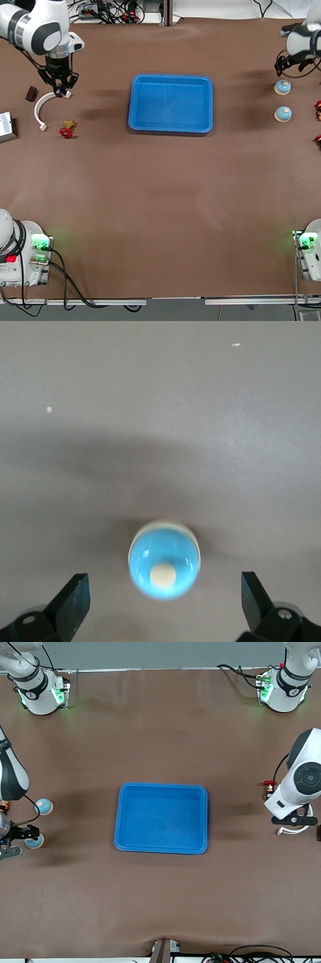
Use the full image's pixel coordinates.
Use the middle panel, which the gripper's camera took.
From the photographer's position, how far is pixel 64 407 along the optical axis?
0.223m

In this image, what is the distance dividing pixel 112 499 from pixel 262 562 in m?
0.146

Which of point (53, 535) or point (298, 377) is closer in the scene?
point (298, 377)

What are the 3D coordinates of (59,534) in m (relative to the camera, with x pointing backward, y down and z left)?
(-0.238, 0.047, 0.089)

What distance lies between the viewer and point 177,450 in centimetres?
22.1

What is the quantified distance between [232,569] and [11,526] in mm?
202

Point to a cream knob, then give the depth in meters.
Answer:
[162, 575], 0.188 meters

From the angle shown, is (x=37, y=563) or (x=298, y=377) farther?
(x=37, y=563)

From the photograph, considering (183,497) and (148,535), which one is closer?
(148,535)

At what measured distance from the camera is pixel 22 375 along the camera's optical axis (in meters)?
0.222

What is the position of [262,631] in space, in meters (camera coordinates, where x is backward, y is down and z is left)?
(-0.088, 0.053, -0.036)

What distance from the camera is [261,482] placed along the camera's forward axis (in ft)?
0.717

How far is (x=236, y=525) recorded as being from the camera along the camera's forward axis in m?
0.225

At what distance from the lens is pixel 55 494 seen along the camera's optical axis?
233 mm

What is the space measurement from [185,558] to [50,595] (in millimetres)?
140

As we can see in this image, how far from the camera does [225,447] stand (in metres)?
0.217

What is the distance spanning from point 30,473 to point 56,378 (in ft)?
0.274

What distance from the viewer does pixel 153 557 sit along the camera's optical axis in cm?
18.8
